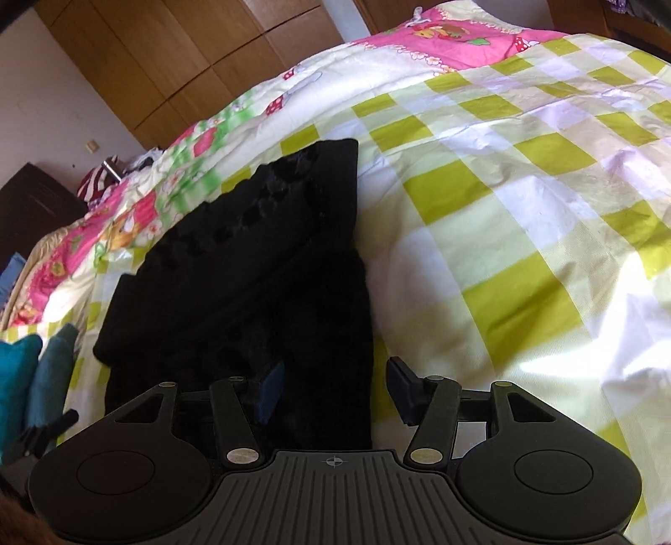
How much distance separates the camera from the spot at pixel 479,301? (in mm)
160 millimetres.

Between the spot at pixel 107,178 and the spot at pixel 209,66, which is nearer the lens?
The spot at pixel 107,178.

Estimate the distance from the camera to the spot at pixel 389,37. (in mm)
590 millimetres.

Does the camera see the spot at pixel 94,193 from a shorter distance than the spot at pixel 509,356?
No.

